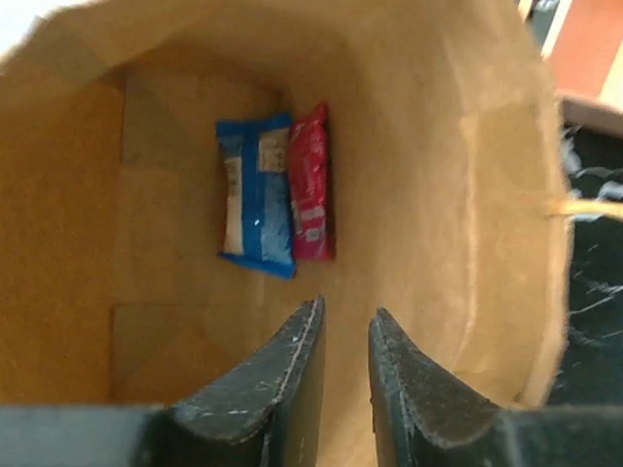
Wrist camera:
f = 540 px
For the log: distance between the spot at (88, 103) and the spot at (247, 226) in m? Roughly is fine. Roughly 0.13 m
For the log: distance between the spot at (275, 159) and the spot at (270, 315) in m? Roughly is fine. Roughly 0.13 m
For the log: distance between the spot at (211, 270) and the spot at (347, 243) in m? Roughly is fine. Roughly 0.15 m
